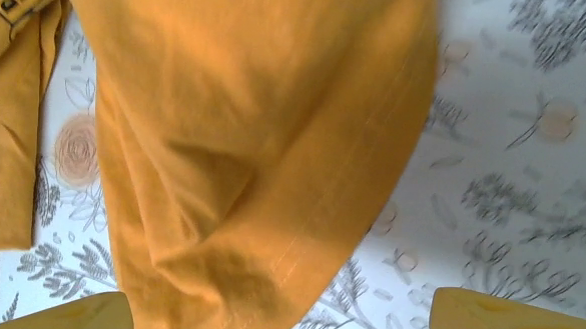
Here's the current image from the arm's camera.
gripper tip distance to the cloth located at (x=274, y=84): 7 centimeters
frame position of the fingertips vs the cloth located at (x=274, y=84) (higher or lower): lower
